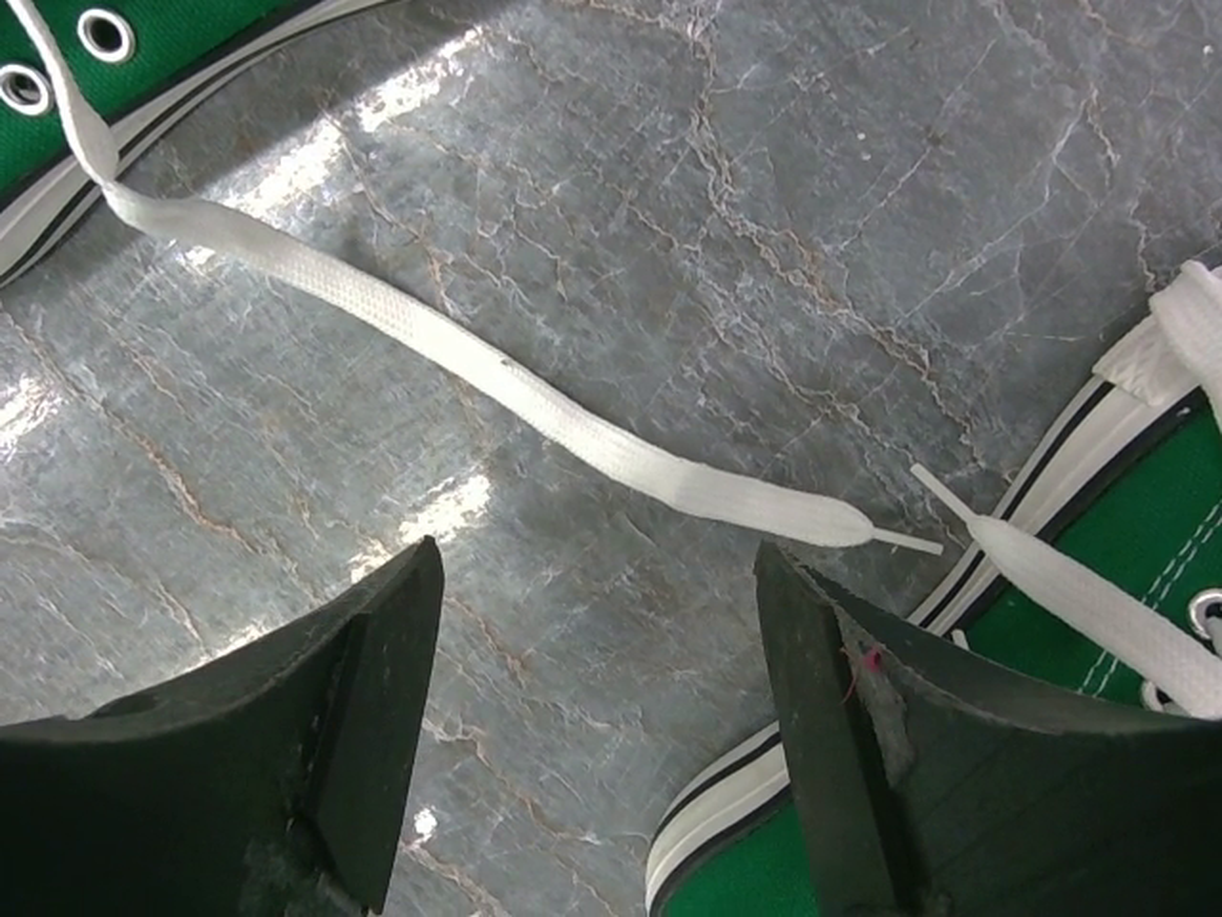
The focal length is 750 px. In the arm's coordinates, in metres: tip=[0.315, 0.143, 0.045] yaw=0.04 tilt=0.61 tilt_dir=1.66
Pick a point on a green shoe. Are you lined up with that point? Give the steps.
Green shoe: at (146, 58)
Where the gripper would land if it went straight down: (604, 509)
Offset right in the picture ≈ -0.077 m
Offset up in the picture ≈ 0.093 m
Picture right, in the arm's axes = (cos(yaw), sin(yaw)) = (cos(0.04), sin(0.04)) = (0.999, 0.040)
Picture up, in the arm's axes = (-sin(yaw), cos(yaw)) = (-0.040, 0.999)
Move = offset right × picture right + offset up × picture up = -0.077 × (0.999, 0.040) + 0.093 × (-0.040, 0.999) = (-0.081, 0.090) m
Goal = tip + move = (0.315, 0.143) + (-0.081, 0.090) = (0.234, 0.233) m
Length of the move = √((-0.081)² + 0.090²) = 0.121 m
Lined up (within 0.02 m)? 0.121 ≥ 0.02, so no
